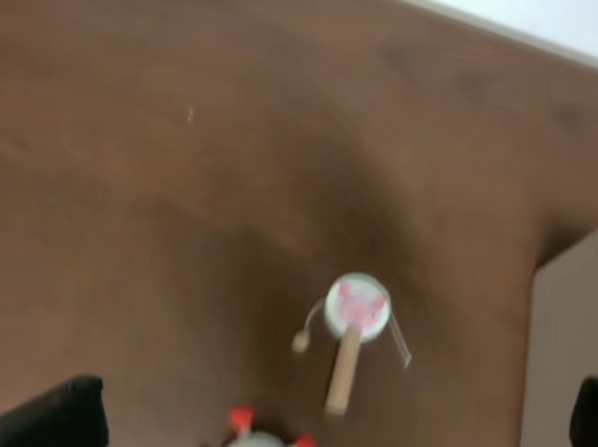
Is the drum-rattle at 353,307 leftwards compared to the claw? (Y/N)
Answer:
N
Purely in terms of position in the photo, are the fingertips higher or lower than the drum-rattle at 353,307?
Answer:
lower
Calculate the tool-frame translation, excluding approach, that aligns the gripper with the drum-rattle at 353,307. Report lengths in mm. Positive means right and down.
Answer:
(16, 147)
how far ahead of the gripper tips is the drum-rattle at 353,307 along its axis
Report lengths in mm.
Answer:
240
